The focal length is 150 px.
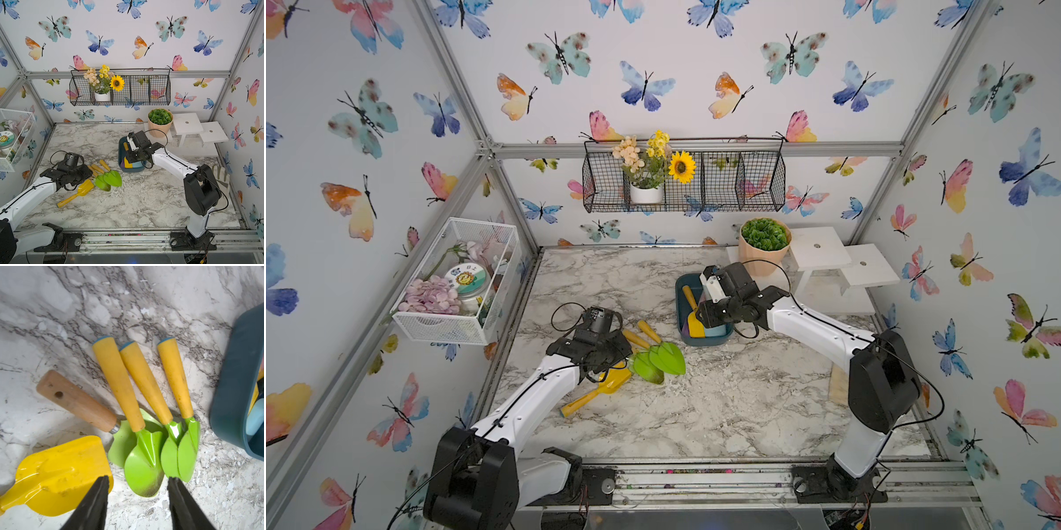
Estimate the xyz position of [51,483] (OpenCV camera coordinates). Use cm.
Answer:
(-8.3, 8.3, 15.5)

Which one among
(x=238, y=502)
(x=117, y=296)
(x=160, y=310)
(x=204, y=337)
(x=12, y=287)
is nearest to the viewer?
(x=12, y=287)

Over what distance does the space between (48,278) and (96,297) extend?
4.6 centimetres

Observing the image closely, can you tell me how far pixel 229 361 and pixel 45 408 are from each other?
0.27 meters

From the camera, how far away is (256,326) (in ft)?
0.70

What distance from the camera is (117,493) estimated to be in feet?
0.64

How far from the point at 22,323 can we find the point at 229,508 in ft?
1.44

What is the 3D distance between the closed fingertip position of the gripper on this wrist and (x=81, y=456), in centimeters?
8.3

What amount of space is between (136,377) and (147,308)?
9.3 cm

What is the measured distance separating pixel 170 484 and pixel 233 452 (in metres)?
0.27

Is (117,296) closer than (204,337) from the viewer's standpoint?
Yes

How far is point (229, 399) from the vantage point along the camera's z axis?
0.22 metres

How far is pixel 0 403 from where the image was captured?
0.14 m

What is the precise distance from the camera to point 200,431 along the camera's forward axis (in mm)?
247

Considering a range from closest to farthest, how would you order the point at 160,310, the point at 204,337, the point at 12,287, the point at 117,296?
the point at 12,287 < the point at 117,296 < the point at 160,310 < the point at 204,337

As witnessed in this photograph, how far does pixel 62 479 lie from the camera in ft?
0.52

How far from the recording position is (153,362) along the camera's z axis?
8.06 inches

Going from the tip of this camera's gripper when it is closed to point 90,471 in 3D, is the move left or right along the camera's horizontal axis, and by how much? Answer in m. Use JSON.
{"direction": "left", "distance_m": 0.048}

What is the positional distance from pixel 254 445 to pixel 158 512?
0.716 feet

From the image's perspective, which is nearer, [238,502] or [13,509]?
[13,509]

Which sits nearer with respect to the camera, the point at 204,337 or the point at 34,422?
the point at 34,422

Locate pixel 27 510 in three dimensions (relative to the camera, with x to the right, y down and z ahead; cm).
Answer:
(-10.9, 11.0, 15.7)

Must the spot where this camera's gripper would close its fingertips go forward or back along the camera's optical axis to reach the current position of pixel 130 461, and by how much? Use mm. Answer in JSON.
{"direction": "forward", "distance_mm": 73}

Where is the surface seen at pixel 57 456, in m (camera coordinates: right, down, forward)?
(-0.075, 0.055, 0.151)

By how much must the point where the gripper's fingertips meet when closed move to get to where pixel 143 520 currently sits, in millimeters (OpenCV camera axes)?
(13, 115, 117)

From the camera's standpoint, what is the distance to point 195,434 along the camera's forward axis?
0.691 feet

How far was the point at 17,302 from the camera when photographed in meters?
0.14
